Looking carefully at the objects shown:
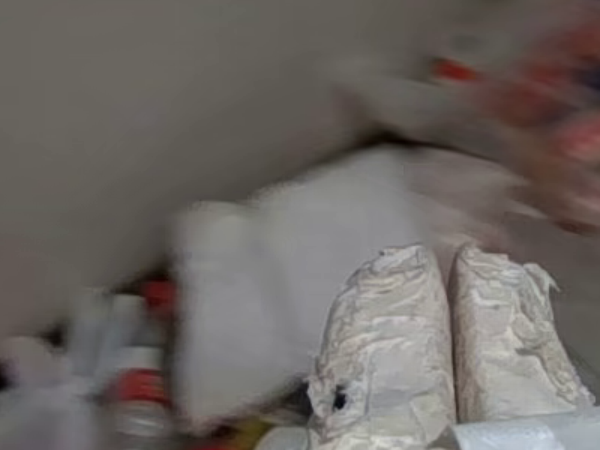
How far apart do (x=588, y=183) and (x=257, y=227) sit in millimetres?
333

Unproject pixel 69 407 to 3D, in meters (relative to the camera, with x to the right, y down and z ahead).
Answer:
(-0.203, 0.162, 0.857)

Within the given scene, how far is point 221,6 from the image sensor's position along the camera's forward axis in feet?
2.767

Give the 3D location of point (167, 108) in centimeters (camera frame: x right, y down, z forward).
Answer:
(-11.5, -9.8, 86.9)

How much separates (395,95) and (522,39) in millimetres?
137

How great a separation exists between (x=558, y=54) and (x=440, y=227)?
198 mm

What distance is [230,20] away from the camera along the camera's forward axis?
859 millimetres

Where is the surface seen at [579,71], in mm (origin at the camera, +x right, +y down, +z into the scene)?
(258, -141, 906)

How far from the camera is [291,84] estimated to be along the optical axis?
94.8cm

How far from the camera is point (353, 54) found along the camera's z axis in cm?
98.0

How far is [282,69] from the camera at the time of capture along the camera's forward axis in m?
0.931

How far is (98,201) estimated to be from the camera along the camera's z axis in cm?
87.8

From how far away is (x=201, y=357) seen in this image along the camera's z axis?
82.2 centimetres

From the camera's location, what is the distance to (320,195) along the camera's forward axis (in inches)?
33.92

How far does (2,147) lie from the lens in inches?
30.79

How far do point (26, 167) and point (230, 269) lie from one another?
18.6 centimetres
